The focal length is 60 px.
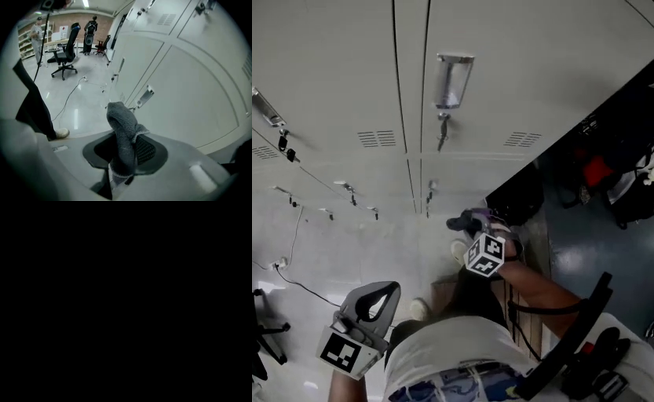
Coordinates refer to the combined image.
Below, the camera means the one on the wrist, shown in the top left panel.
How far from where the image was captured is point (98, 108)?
2.877 ft

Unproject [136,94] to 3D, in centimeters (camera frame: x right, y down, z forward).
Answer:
(4.7, -3.1, 26.8)

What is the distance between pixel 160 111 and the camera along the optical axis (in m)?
0.171

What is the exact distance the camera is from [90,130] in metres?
0.647

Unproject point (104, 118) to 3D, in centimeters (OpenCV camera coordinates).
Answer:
(-31.2, 26.7, 80.8)

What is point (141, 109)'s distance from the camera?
24.3 centimetres

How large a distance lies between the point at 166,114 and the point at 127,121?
0.133 meters

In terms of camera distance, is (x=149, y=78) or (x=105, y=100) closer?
(x=149, y=78)

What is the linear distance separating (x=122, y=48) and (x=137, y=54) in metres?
0.202

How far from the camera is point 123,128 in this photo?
89mm

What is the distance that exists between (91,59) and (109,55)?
35.72 inches

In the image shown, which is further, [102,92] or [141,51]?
[102,92]

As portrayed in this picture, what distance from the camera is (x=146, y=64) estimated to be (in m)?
0.195

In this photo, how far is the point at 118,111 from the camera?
0.098m

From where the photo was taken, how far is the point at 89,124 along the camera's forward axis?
0.689m

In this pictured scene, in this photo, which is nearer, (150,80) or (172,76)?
(172,76)

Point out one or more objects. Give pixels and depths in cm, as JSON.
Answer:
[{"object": "handle", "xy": [146, 96], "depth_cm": 21.9}, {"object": "cloth", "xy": [120, 126], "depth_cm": 9.3}]

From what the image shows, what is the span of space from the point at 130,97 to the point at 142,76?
0.127 metres
